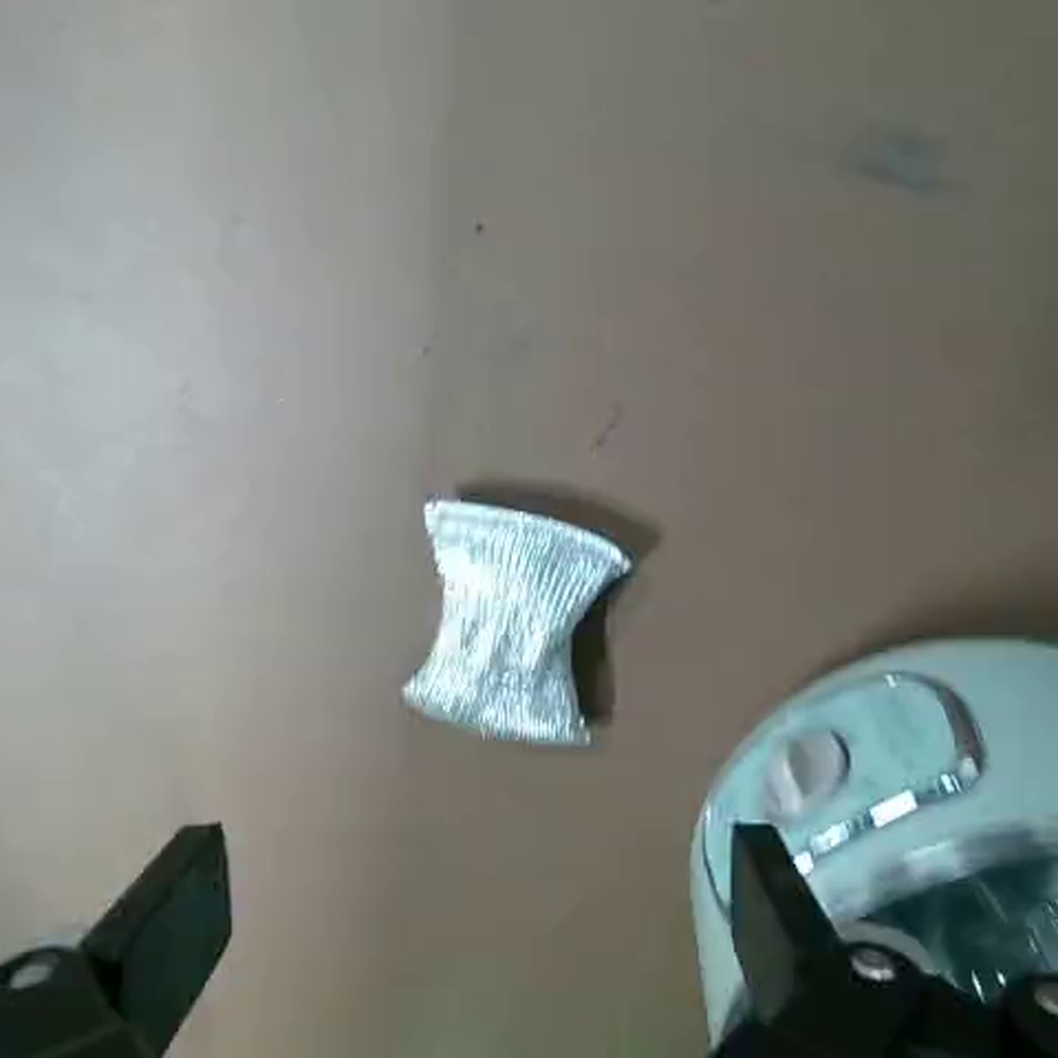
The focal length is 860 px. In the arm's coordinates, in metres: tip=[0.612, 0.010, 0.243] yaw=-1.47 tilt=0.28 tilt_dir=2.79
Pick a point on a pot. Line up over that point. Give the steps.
Pot: pixel (1017, 816)
Going straight down, the gripper lands at: (583, 465)
Error right in the image ~ 0.150 m
Error up in the image ~ -0.076 m
Image right, in the arm's axes = (cos(yaw), sin(yaw)) = (cos(-1.47), sin(-1.47)) = (0.101, -0.995)
Image up, in the arm's axes = (-sin(yaw), cos(yaw)) = (0.995, 0.101)
Move = error right * image right + error up * image up = 0.150 * (0.101, -0.995) + (-0.076) * (0.995, 0.101) = (-0.060, -0.157) m
New position = tip + move = (0.612, 0.010) + (-0.060, -0.157) = (0.552, -0.147) m
Length of the move = sqrt((-0.060)**2 + (-0.157)**2) = 0.168 m
Lined up before the move (within 0.02 m)? 0.168 >= 0.02, so no
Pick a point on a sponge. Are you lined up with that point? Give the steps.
Sponge: pixel (514, 616)
Going straight down, the gripper lands at: (583, 465)
Error right in the image ~ -0.029 m
Error up in the image ~ -0.070 m
Image right, in the arm's axes = (cos(yaw), sin(yaw)) = (cos(-1.47), sin(-1.47)) = (0.101, -0.995)
Image up, in the arm's axes = (-sin(yaw), cos(yaw)) = (0.995, 0.101)
Move = error right * image right + error up * image up = -0.029 * (0.101, -0.995) + (-0.070) * (0.995, 0.101) = (-0.073, 0.022) m
New position = tip + move = (0.612, 0.010) + (-0.073, 0.022) = (0.539, 0.032) m
Length of the move = sqrt((-0.073)**2 + 0.022**2) = 0.076 m
Lined up (within 0.02 m)? 0.076 >= 0.02, so no
